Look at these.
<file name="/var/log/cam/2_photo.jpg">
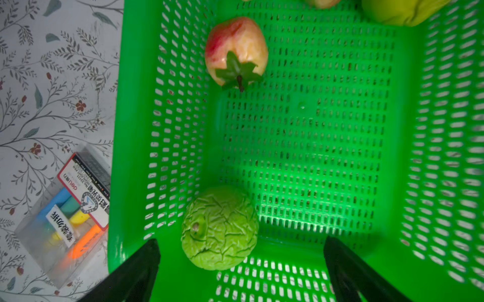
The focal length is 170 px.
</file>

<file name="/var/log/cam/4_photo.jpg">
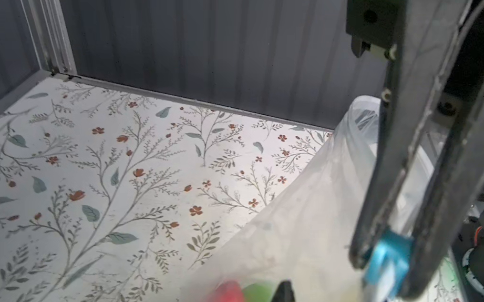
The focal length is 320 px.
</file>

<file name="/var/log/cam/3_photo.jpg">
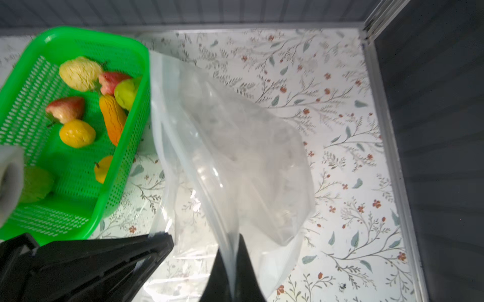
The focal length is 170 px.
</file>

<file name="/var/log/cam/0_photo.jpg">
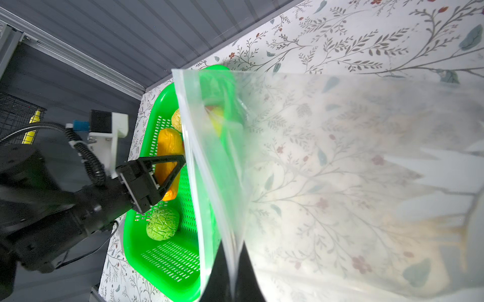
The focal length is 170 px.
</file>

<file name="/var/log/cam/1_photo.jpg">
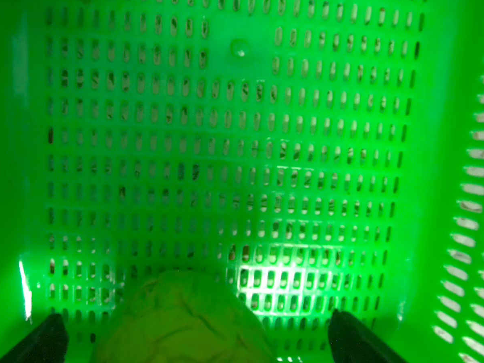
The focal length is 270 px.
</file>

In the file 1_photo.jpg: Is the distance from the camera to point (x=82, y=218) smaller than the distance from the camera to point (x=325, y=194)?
Yes.
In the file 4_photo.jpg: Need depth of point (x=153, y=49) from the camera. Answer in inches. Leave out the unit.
26.1
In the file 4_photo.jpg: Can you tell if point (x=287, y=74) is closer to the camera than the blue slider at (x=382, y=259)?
No.
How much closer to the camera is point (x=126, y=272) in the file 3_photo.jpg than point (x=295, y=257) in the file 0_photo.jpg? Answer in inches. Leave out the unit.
4.6
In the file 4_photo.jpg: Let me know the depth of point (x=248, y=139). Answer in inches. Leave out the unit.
23.2
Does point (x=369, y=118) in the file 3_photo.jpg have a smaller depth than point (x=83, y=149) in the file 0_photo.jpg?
No.
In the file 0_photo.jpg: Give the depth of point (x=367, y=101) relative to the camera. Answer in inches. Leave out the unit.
9.8
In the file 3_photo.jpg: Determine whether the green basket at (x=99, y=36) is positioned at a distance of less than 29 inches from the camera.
Yes.
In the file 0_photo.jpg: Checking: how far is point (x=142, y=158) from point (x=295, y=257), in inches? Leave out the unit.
10.4
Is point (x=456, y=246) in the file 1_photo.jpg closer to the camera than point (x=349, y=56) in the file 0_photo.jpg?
Yes.
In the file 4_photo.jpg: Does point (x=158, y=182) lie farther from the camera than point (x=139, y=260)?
Yes.
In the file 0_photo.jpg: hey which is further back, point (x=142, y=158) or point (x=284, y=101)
point (x=284, y=101)
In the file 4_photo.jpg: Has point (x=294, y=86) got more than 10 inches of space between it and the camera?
Yes.
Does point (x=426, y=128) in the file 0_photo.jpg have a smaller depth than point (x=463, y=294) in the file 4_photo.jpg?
Yes.
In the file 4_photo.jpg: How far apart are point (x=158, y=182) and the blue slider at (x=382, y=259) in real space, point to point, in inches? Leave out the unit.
18.5
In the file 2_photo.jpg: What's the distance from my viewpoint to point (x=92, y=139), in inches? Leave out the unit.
8.8
